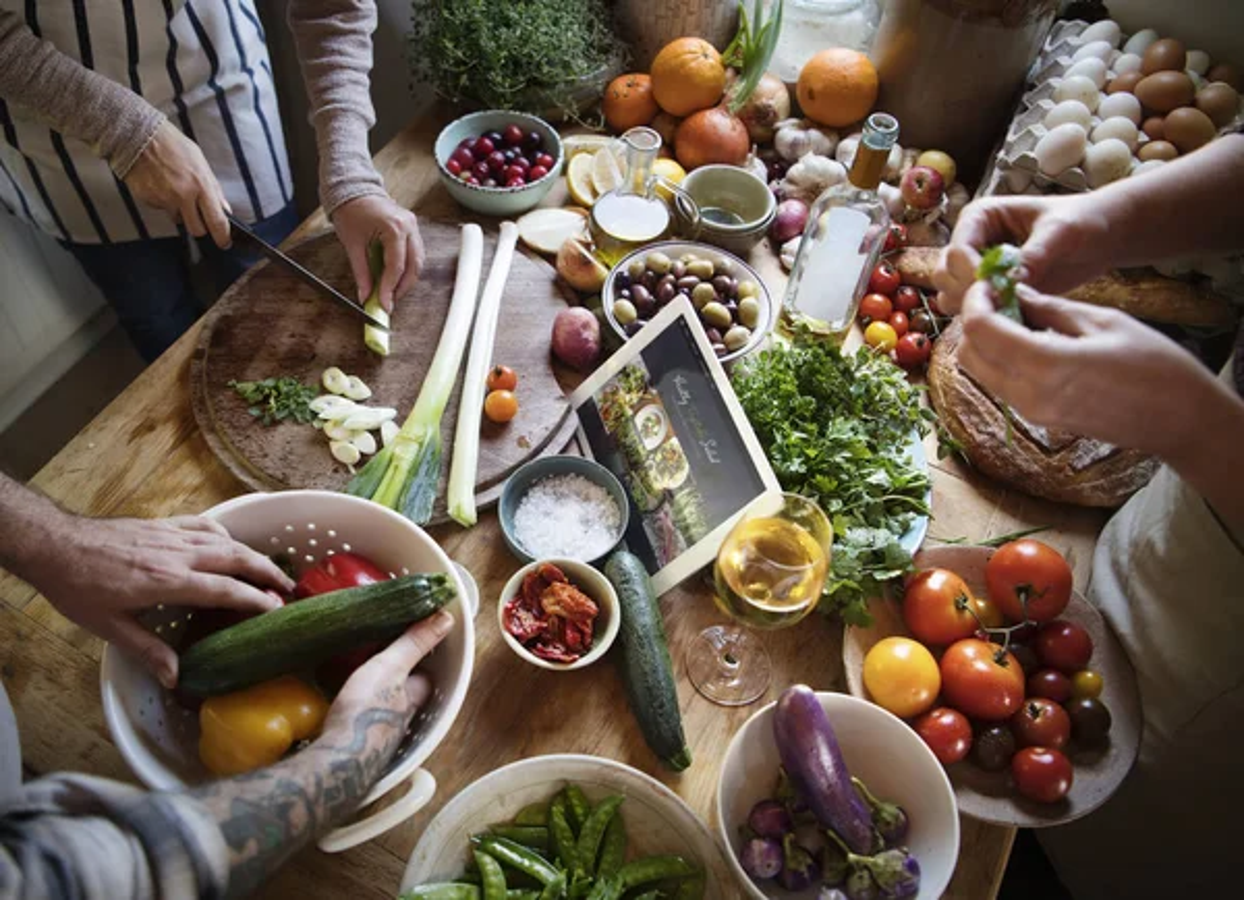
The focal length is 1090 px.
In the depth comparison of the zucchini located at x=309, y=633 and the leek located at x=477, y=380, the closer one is the zucchini.
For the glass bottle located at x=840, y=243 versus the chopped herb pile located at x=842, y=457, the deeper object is the glass bottle.
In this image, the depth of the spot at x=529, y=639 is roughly 33.1 in.
